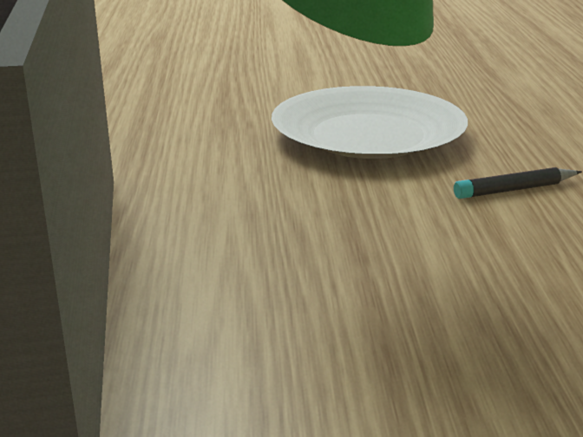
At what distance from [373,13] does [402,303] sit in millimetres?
187

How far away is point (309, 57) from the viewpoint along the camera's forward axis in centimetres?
108.5

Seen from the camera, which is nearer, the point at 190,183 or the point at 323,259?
the point at 323,259

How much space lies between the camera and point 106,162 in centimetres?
67.3

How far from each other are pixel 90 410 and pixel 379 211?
33.1 cm

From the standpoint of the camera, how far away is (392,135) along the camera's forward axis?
83.4cm

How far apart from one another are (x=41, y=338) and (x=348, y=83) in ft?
2.28

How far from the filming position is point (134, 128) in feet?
2.84

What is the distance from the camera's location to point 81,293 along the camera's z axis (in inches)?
16.86

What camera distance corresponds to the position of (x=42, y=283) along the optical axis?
336 mm

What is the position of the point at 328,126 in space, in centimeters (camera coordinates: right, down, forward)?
(3.6, -9.1, 85.7)

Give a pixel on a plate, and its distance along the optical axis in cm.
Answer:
(370, 120), 87.0 cm

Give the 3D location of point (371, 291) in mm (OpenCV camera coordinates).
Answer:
(54, 49, 586)

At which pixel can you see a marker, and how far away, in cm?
(511, 182), 71.8 cm

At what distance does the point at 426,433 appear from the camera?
1.502ft

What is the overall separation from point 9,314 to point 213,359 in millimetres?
196

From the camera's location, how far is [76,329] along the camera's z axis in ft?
1.30

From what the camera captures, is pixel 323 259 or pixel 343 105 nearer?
pixel 323 259
